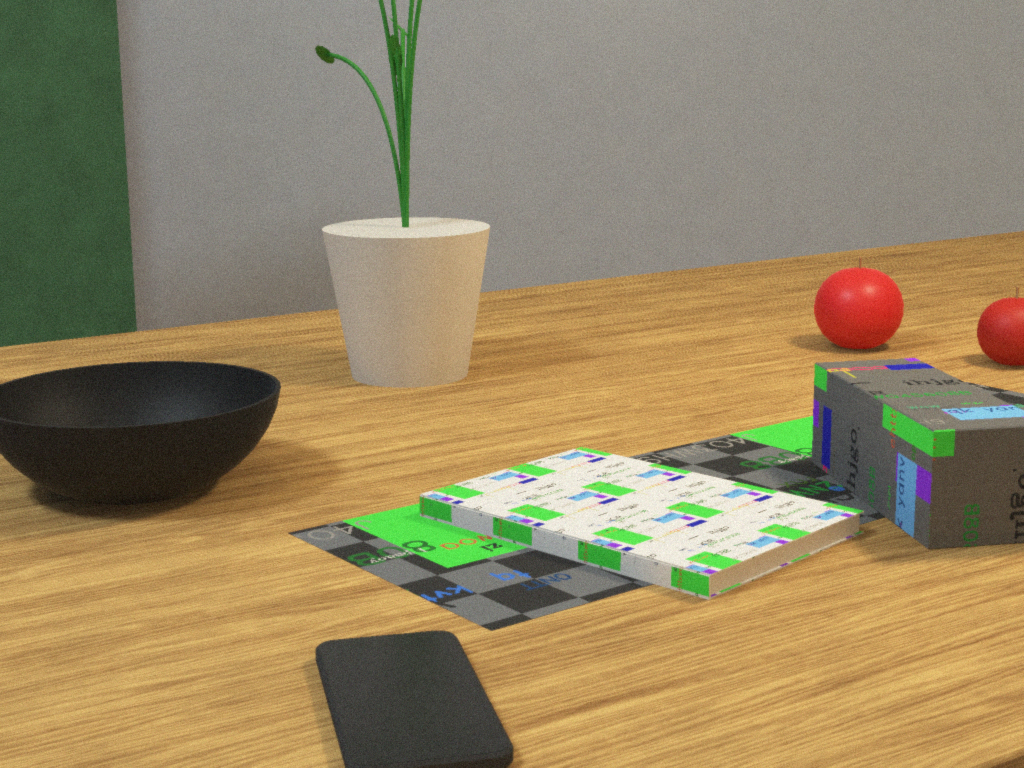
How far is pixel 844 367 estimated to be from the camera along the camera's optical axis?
1.089 meters

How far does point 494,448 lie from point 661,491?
0.639ft

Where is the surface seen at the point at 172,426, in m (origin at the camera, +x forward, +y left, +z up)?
(0.984, 0.208, -0.026)

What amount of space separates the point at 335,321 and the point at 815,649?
968 mm

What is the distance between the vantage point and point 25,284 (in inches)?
95.53

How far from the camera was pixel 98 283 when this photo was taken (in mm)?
2487

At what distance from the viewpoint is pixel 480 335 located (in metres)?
1.594

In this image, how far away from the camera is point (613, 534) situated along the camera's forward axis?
92.4 centimetres

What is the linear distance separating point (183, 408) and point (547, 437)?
267 mm

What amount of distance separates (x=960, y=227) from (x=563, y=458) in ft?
9.928

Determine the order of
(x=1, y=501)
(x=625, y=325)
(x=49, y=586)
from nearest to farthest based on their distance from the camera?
(x=49, y=586), (x=1, y=501), (x=625, y=325)

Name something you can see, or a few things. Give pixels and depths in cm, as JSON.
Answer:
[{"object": "book", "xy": [644, 519], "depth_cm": 95.2}, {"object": "box", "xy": [922, 450], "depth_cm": 93.6}]

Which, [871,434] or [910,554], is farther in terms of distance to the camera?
[871,434]

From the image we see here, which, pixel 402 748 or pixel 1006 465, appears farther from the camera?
pixel 1006 465

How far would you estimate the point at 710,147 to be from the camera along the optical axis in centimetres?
383.6

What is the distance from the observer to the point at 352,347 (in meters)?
1.382

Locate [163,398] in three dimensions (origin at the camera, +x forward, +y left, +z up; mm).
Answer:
(1159, 251, -10)

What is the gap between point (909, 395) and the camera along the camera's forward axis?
1006 millimetres
